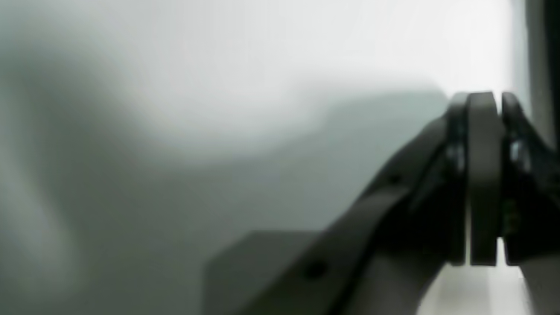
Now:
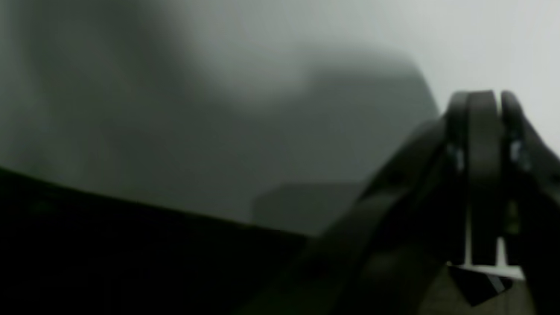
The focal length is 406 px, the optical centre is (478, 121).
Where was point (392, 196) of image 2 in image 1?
on the gripper
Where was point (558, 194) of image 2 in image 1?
on the gripper
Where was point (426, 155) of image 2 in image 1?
on the gripper
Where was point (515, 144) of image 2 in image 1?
on the gripper
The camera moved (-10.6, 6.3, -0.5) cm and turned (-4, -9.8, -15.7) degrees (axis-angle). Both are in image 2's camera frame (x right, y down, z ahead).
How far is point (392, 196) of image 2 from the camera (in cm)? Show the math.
In image 1: it moves with the camera, so can't triangulate
Depth ≈ 7.8 cm
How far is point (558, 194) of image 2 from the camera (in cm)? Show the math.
In image 1: it moves with the camera, so can't triangulate
Depth ≈ 7.9 cm
